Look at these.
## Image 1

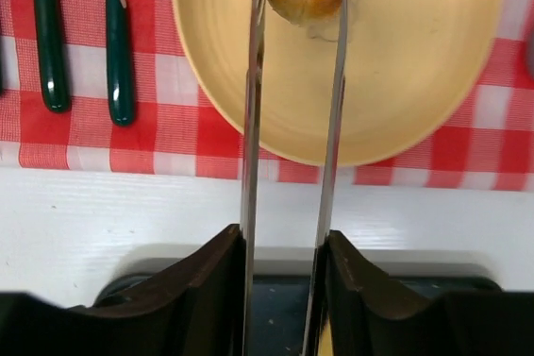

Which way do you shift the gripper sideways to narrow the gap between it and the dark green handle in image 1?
Left
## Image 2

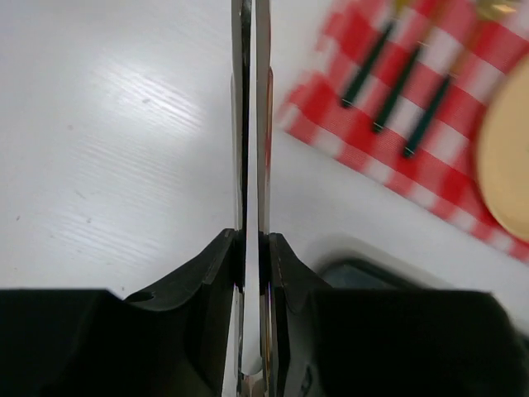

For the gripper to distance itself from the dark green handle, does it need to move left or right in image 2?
Left
